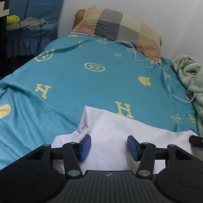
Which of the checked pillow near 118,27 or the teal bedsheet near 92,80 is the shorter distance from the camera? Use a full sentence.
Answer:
For the checked pillow near 118,27 versus the teal bedsheet near 92,80, closer to the camera is the teal bedsheet.
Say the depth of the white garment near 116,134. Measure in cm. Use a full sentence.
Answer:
The z-distance from the camera to the white garment near 116,134 is 17.2 centimetres.
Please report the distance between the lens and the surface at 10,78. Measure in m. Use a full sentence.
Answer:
The distance from the camera to the surface at 10,78 is 0.249 metres.
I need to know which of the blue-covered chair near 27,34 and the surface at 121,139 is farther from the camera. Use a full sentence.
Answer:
Between the blue-covered chair near 27,34 and the surface at 121,139, the one lying at greater depth is the blue-covered chair near 27,34.
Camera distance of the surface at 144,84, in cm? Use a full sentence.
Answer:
The surface at 144,84 has a depth from the camera of 43.6 centimetres.
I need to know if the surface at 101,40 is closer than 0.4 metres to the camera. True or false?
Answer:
False.
